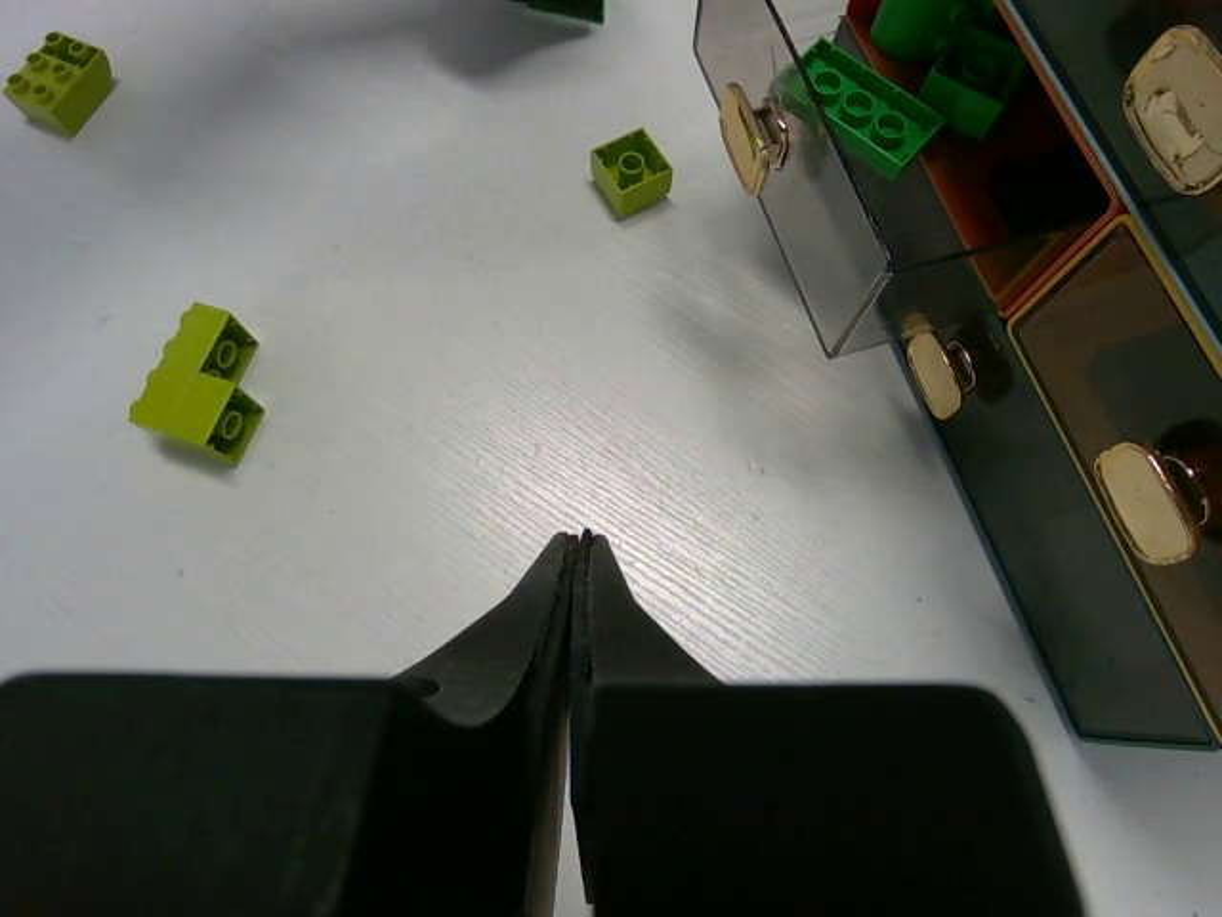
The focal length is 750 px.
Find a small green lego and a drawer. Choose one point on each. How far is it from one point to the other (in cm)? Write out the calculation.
Small green lego: pixel (634, 176), depth: about 38.8 cm
Drawer: pixel (1117, 362), depth: about 24.1 cm
Difference across the image: about 19.3 cm
Depth difference = 38.8 - 24.1 = 14.7 cm
Straight-line distance = sqrt(difference across the image^2 + depth difference^2) = sqrt(19.3^2 + 14.7^2) = 24.3 cm
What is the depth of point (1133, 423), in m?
0.24
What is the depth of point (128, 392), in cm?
36.8
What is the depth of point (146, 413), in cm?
33.1
